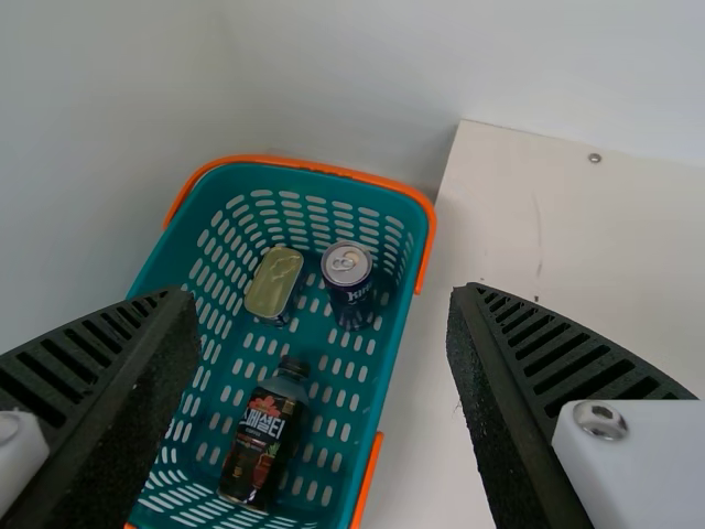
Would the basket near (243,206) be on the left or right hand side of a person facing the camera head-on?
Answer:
right
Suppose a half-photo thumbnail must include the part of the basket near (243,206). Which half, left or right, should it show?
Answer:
left
